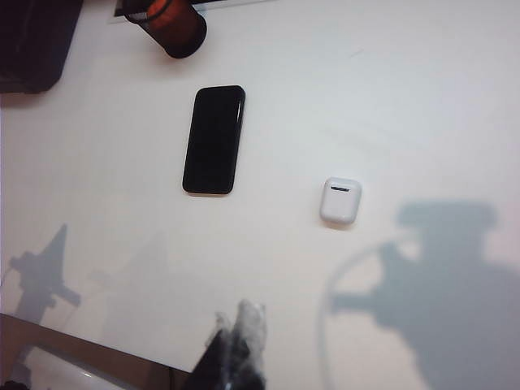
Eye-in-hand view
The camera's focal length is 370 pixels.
Input: How long is the phone in reality?
Output: 0.164 m
